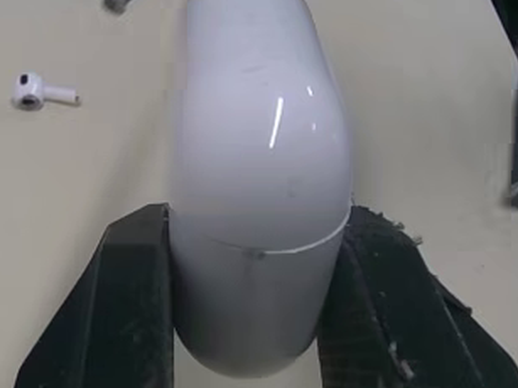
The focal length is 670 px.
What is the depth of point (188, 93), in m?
0.075
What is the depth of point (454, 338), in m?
0.064
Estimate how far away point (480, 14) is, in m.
0.469
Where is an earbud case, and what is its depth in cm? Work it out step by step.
Position in the image: (255, 154)
Edges: (169, 174), (351, 174)
Size in the image = 351 - 169 = 182 px
Physical size ≈ 2.0 cm
Distance from the camera = focal length * physical size / size in the image = 670 * 2.0 / 182 = 7.4 cm
